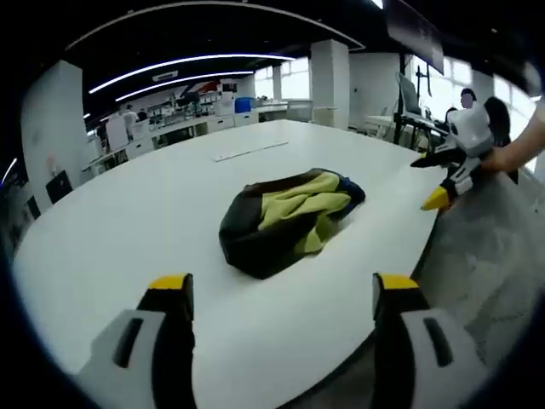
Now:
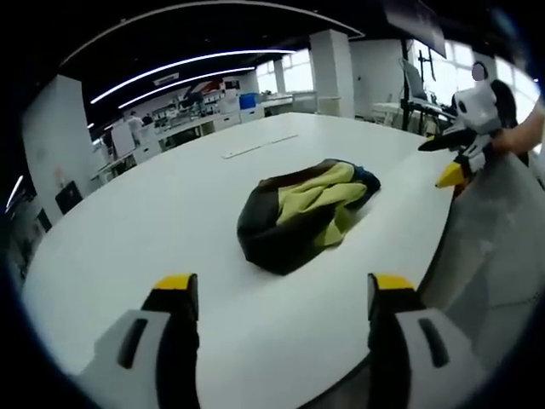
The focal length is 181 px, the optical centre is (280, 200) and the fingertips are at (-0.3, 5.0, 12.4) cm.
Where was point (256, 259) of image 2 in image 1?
[236, 262]
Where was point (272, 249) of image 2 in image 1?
[253, 253]
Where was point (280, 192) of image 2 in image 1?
[264, 197]
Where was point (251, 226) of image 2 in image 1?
[233, 229]
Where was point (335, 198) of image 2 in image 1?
[318, 207]
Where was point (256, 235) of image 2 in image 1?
[238, 239]
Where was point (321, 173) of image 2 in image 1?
[306, 181]
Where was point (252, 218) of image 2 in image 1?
[235, 221]
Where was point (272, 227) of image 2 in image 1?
[254, 231]
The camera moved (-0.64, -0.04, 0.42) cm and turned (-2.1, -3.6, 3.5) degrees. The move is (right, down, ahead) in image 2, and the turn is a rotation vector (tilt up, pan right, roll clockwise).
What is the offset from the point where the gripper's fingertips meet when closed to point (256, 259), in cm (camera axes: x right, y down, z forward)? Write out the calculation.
Same point in image 1: (236, 262)
Lens distortion: small
With the camera's turn undone = (236, 262) rotated by (2.1, 3.6, -3.5) degrees = (252, 256)
Shift in x = 252 - 256 = -4 px, too small to triangulate
Depth by eye: about 19.5 cm
Right of the camera: about -2.7 cm
Down from the camera: about 6.7 cm
Offset = (right, down, depth) - fingertips = (-2.7, 6.7, 19.5) - (-0.3, 5.0, 12.4) = (-2.4, 1.7, 7.1) cm
Would the fingertips close on that exact spot? no
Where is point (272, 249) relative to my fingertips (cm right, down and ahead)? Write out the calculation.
Same point in image 1: (253, 253)
Lens distortion: small
With the camera's turn undone = (253, 253) rotated by (2.1, 3.6, -3.5) degrees = (268, 247)
Shift in x = 268 - 272 = -4 px, too small to triangulate
Depth by eye: about 19.4 cm
Right of the camera: about -0.9 cm
Down from the camera: about 5.4 cm
Offset = (right, down, depth) - fingertips = (-0.9, 5.4, 19.4) - (-0.3, 5.0, 12.4) = (-0.6, 0.4, 7.0) cm
Would the fingertips close on that exact spot? no
